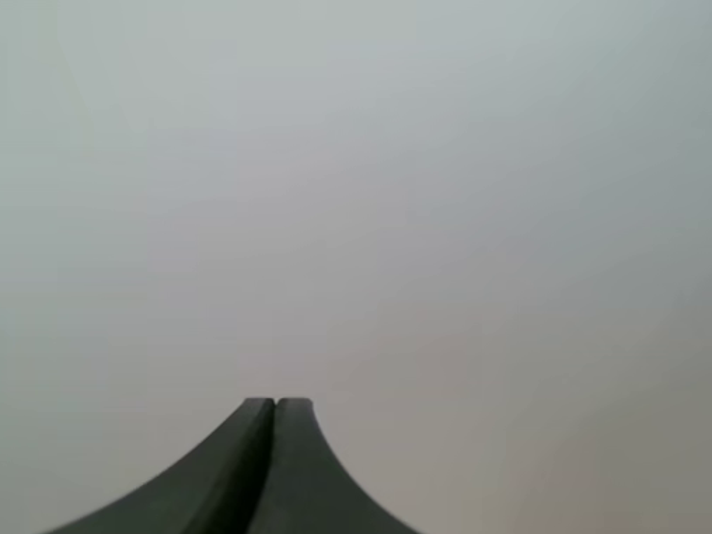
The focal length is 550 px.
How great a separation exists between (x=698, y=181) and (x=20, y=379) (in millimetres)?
570

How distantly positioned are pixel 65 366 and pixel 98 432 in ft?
0.21

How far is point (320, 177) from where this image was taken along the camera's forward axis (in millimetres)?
419

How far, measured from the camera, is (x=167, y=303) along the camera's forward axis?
43.9 centimetres

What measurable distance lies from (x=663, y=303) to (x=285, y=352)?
0.31 m

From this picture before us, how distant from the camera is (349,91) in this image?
405mm

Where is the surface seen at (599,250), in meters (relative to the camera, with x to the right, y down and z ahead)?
(0.189, -0.013, 0.431)

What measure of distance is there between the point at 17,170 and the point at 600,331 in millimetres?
480

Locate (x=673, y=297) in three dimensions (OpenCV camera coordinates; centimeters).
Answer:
(25.2, 2.5, 43.9)

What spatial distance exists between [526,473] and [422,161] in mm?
279

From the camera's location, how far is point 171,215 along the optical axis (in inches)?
16.71

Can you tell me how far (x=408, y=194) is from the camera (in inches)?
16.67

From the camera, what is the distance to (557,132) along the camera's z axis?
0.41m

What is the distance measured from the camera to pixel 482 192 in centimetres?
42.3

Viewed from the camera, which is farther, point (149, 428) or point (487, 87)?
point (149, 428)

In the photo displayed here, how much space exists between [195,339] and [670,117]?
0.40 metres

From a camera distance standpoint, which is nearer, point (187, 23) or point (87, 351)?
point (187, 23)

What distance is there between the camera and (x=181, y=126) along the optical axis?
410 mm

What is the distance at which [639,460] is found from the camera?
1.512ft

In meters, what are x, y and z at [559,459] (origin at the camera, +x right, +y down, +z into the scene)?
(0.174, 0.164, 0.464)
